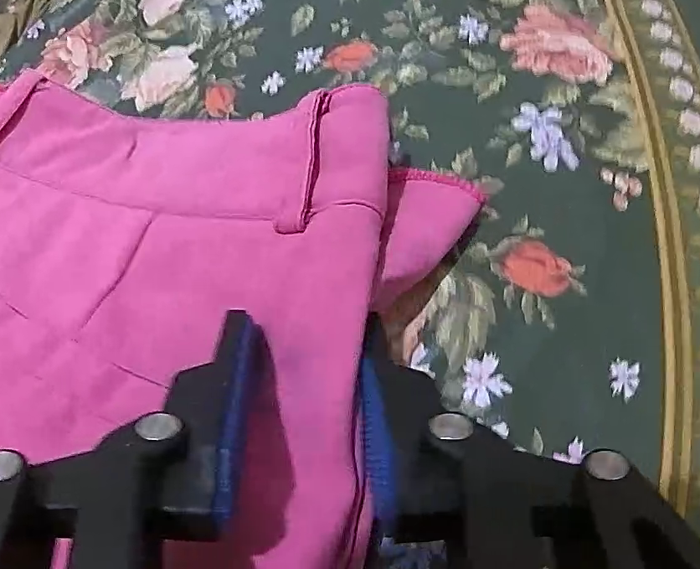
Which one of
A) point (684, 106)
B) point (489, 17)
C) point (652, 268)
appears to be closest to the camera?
point (652, 268)

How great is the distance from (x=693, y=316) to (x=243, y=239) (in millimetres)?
132

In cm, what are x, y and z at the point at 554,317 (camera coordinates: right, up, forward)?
(5.5, -1.0, 13.2)

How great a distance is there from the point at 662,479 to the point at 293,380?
9.8cm

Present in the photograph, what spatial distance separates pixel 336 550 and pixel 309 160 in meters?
0.099

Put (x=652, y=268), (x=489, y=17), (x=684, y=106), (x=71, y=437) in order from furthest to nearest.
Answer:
(x=489, y=17), (x=684, y=106), (x=652, y=268), (x=71, y=437)

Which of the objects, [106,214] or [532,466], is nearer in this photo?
[532,466]

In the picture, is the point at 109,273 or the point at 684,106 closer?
the point at 109,273

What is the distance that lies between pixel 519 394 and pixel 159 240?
107 mm

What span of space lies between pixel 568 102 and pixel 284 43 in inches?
5.33

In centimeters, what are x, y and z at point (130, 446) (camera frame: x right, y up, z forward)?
(-3.3, -2.6, 7.2)

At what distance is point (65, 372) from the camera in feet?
0.418

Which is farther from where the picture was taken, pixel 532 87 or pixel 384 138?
pixel 532 87

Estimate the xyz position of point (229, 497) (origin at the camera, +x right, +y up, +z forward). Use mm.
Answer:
(-17, -32, 70)

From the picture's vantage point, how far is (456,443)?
7.8cm

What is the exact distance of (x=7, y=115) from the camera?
18.0cm

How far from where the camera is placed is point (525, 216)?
0.483 feet

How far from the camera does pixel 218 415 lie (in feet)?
0.270

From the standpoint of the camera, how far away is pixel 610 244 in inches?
5.57

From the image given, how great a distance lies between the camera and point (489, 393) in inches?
4.82

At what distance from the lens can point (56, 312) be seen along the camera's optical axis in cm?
13.8

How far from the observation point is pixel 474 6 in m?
0.205
